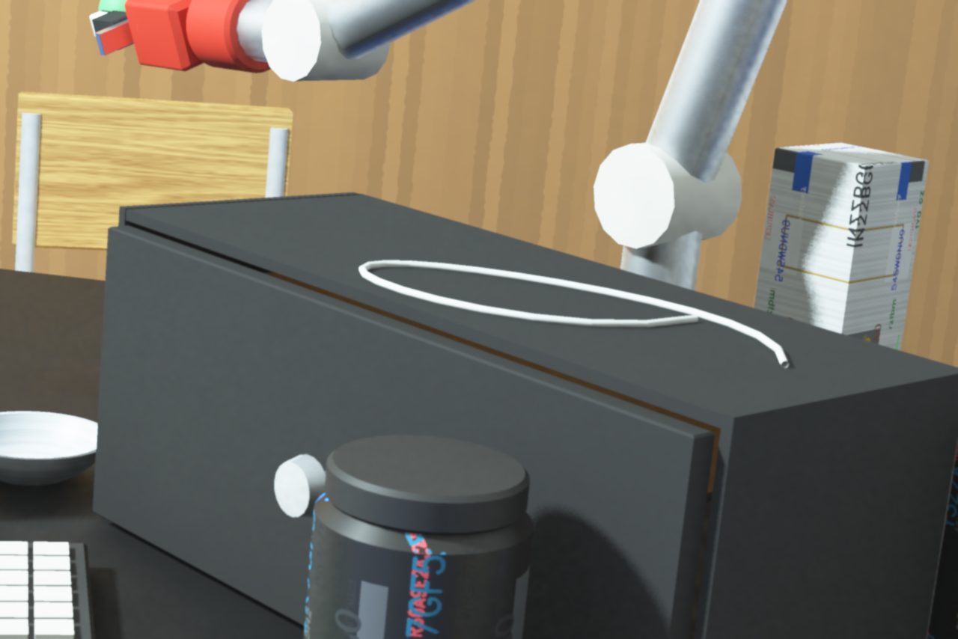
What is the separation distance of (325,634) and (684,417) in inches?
10.63

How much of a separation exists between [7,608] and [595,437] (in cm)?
28.2

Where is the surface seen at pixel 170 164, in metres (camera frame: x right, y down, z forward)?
(-0.480, -0.242, 3.094)

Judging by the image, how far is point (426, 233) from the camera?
1.013 metres

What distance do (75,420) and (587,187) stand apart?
3.192m

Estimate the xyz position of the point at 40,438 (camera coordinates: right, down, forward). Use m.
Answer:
(-0.248, 0.067, 1.122)

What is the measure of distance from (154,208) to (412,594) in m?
0.369

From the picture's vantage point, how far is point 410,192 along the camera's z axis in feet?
13.687

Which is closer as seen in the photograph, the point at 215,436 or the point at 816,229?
the point at 215,436

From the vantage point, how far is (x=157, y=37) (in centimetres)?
146.6

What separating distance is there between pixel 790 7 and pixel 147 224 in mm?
3453

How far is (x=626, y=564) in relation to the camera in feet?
2.475

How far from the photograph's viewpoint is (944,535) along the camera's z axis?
2.824ft

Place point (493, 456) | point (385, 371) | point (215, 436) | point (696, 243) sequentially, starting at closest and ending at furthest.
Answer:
point (493, 456) → point (385, 371) → point (215, 436) → point (696, 243)

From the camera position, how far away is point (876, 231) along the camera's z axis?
3.970 feet

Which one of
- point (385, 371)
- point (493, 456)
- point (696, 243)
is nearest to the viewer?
point (493, 456)

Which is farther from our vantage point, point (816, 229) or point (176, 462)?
point (816, 229)

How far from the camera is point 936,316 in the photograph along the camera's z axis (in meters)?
4.550

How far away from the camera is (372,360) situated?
85.1cm

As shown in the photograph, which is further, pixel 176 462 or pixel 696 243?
pixel 696 243

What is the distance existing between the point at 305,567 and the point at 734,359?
22.3cm

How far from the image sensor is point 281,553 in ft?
2.988

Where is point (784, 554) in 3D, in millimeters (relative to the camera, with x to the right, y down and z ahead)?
(118, 91, 768)
